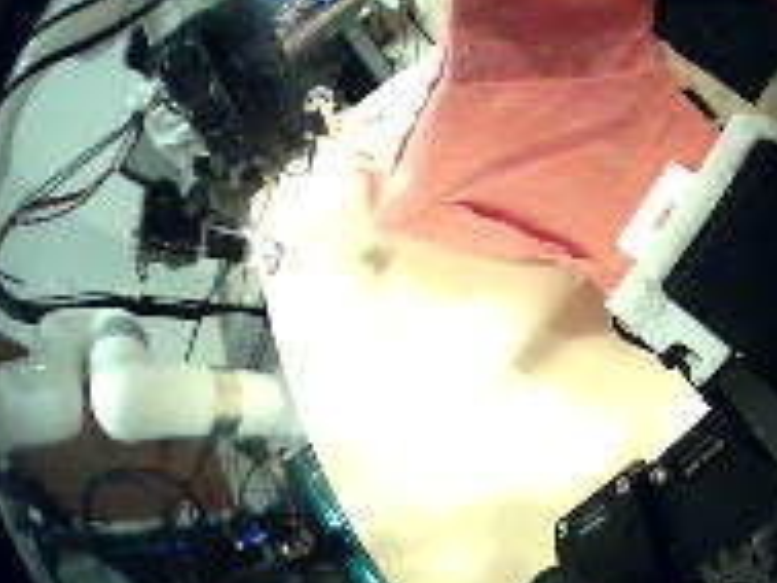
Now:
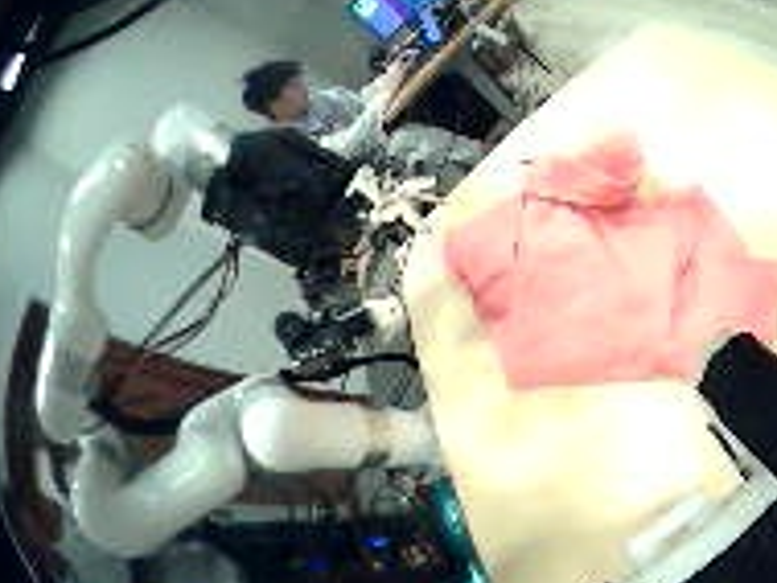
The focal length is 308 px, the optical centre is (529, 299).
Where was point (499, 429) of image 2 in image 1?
[354, 379]
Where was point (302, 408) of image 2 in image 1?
[146, 365]
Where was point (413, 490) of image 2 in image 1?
[280, 470]
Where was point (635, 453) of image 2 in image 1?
[494, 383]
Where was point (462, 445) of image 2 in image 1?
[318, 405]
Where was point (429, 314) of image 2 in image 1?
[281, 269]
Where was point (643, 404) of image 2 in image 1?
[498, 332]
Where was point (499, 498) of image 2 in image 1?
[361, 456]
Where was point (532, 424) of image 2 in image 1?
[387, 369]
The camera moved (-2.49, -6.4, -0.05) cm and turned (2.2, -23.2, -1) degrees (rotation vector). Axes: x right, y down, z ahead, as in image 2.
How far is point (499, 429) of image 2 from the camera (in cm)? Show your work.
Match in image 1: (354, 379)
Lens distortion: too large to triangulate
Estimated depth ≈ 39.9 cm
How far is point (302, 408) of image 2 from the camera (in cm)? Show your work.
Match in image 1: (146, 365)
Lens distortion: too large to triangulate
Estimated depth ≈ 32.5 cm
